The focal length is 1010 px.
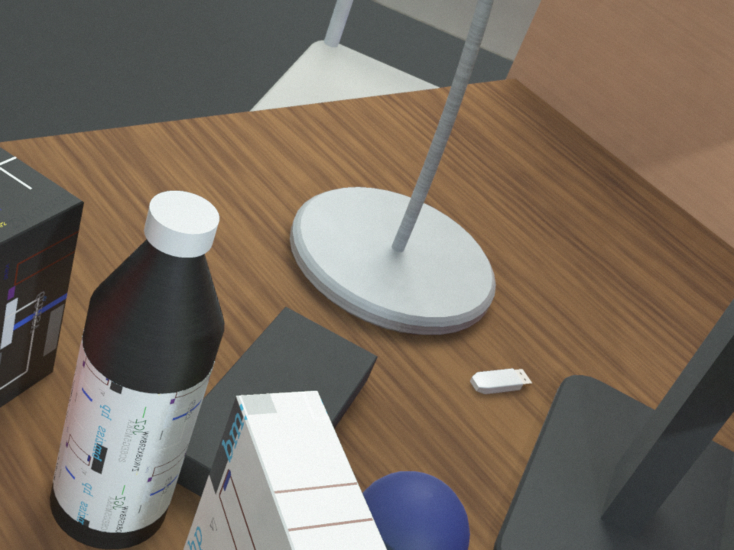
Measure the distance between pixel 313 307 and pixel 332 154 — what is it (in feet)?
0.719

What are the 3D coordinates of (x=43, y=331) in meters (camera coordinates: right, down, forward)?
(-0.182, 0.032, 0.569)

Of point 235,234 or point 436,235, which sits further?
point 436,235

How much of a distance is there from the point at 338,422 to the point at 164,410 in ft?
0.647

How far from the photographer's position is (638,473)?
615mm

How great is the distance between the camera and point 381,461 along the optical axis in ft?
2.084

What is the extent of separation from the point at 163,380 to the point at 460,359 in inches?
12.93

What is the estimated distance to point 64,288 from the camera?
1.845 ft

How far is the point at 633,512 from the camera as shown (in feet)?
2.070

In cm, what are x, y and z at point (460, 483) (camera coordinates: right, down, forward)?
(6.0, 13.3, 64.2)

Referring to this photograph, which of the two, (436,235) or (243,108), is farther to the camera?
(243,108)

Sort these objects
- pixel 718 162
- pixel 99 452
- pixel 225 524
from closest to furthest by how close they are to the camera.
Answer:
pixel 225 524
pixel 99 452
pixel 718 162

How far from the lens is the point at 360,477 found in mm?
620

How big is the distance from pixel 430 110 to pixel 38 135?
1.400m

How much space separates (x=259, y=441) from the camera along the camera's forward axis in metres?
0.388

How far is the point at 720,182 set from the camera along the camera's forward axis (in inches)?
39.75

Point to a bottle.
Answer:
[140, 380]

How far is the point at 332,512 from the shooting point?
0.372m
